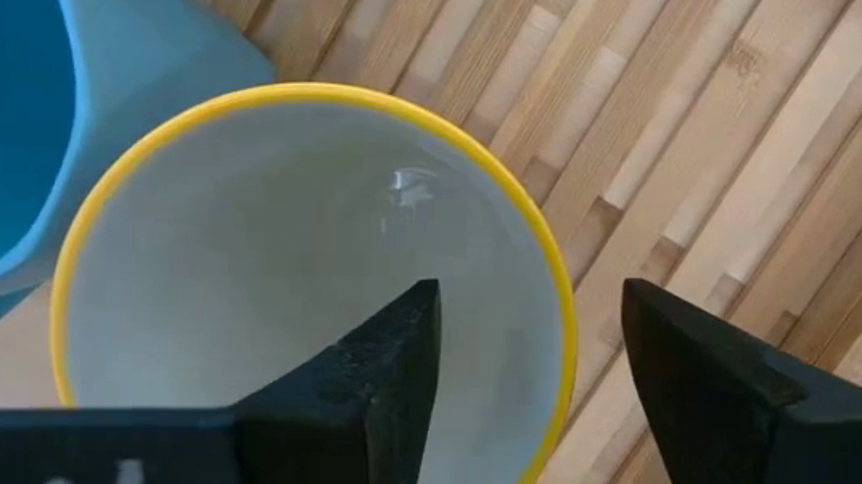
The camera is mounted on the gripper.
Question: how far left or right do the fingers have to go to be in line with the blue mug seen at (26, 110)
Tell me briefly.
Answer: Maybe 15.6 centimetres left.

Question: Please report the up or down distance, in the wrist camera image, between the gripper's pointing line and the blue mug seen at (26, 110). Tell me briefly.
Answer: A correction of 2.8 centimetres up.

Question: If we only count the gripper's forward direction, how far is the blue mug seen at (26, 110) from the fingertips? Tell me briefly.
Answer: Still 6.7 centimetres.

